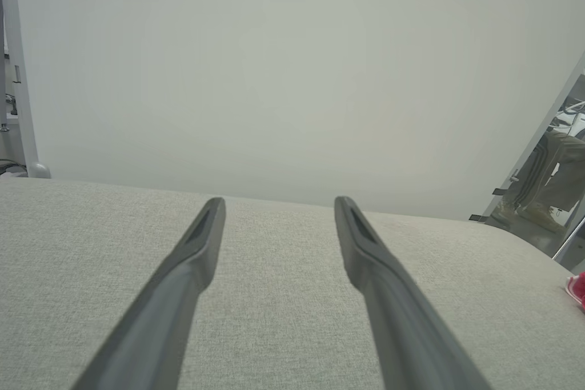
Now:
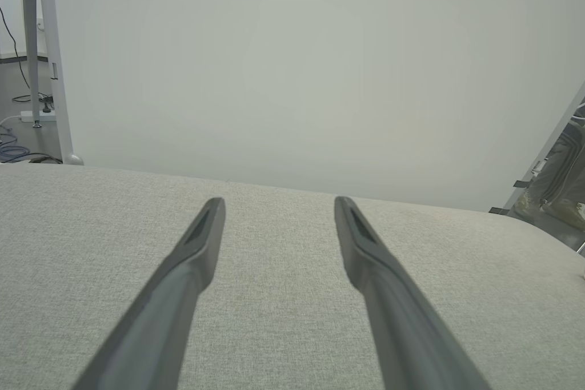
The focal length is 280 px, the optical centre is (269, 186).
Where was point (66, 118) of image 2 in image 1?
[31, 125]
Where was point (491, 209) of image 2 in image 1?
[470, 217]
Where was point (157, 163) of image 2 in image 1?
[131, 172]
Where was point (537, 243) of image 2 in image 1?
[518, 254]
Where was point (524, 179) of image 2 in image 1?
[502, 187]
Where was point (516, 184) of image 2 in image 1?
[494, 192]
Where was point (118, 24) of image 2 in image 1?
[87, 24]
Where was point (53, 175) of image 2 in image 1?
[9, 190]
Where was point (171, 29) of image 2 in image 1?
[145, 31]
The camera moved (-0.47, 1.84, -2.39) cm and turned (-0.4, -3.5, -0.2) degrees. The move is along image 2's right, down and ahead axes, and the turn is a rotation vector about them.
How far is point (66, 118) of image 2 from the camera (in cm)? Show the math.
In image 1: (31, 125)
Lens distortion: too large to triangulate
Estimated depth ≈ 64.7 cm
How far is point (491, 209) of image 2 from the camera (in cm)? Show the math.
In image 1: (470, 217)
Lens distortion: small
With the camera's turn undone = (470, 217) rotated by (0.4, 3.5, 0.2) degrees = (497, 217)
Parallax in y = 217 − 209 = 8 px, too small to triangulate
Estimated depth ≈ 79.3 cm
